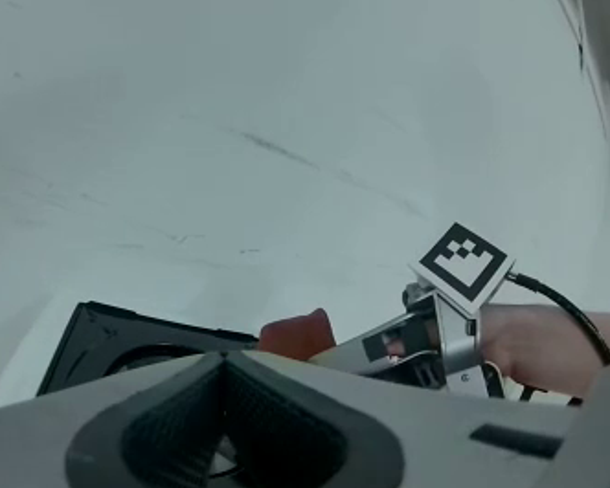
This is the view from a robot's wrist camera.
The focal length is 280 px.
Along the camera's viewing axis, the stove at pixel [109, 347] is 192 millimetres out.
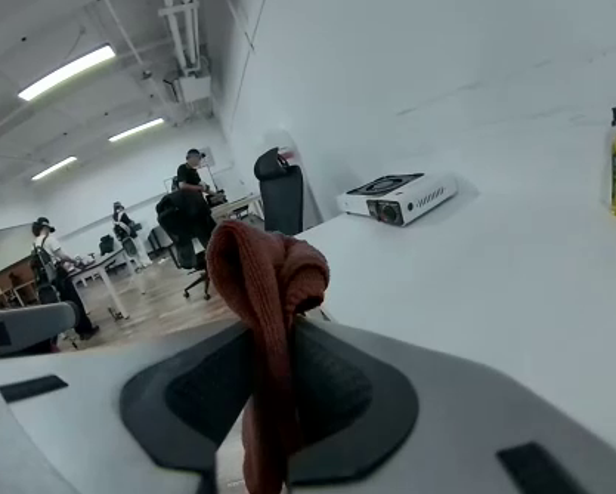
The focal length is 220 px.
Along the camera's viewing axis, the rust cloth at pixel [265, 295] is 93 millimetres out.
